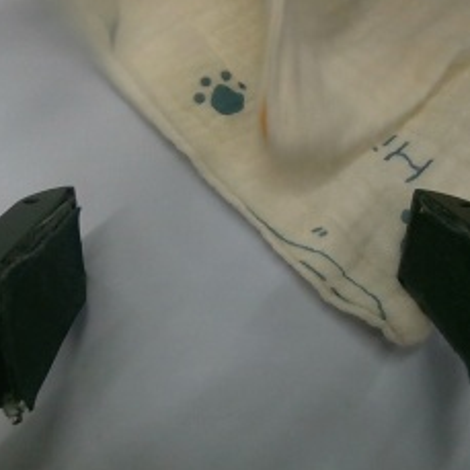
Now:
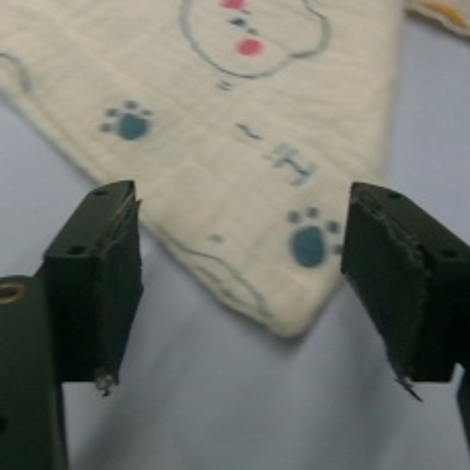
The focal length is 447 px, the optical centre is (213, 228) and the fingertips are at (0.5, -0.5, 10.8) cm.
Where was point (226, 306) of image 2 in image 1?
[333, 306]
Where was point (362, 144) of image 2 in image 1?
out of view
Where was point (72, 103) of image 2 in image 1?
[162, 65]
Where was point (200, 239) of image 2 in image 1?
[301, 230]
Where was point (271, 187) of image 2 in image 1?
[380, 181]
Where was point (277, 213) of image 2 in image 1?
[388, 210]
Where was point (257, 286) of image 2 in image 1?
[369, 286]
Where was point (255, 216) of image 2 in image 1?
[363, 211]
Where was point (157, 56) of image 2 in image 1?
[253, 22]
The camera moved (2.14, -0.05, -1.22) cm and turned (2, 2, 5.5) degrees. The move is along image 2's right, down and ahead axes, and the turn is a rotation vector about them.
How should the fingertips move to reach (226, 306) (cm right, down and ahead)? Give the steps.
Match in image 1: (333, 306)
Lens distortion: small
Without the rotation = (333, 306) rotated by (-2, -2, -5.5) degrees = (325, 310)
Disparity in x = 325 - 226 = 99 px
Pixels from centre = 325 - 213 = 112 px
Depth = (focal length * move right - pixels from centre * move ahead) / disparity = (447 * 2.14 - 112 * (-1.22)) / 99 = (956.58 - (-136.64)) / 99 = 1093.22 / 99 = 11.0 cm
Right of the camera = (x - centre x) * depth / focal length = (226 - 213) * 11.0 / 447 = 0.3 cm
Down from the camera = (y - centre y) * depth / focal length = (306 - 228) * 11.0 / 447 = 1.9 cm
From the fingertips = (right, down, depth) - fingertips = (0.3, 1.9, 11.0) - (0.5, -0.5, 10.8) = (-0.2, 2.4, 0.2) cm
Would the fingertips close on that exact spot? no
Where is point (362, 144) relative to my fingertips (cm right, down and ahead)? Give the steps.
Match in image 1: out of view, so can't triangulate
Depth by eye: about 13.6 cm
Right of the camera = (x - centre x) * depth / focal length = (362 - 213) * 13.6 / 447 = 4.5 cm
Down from the camera = (y - centre y) * depth / focal length = (144 - 228) * 13.6 / 447 = -2.6 cm
From the fingertips = (right, down, depth) - fingertips = (4.5, -2.6, 13.6) - (0.5, -0.5, 10.8) = (4.0, -2.1, 2.8) cm
Would the fingertips close on that exact spot? no
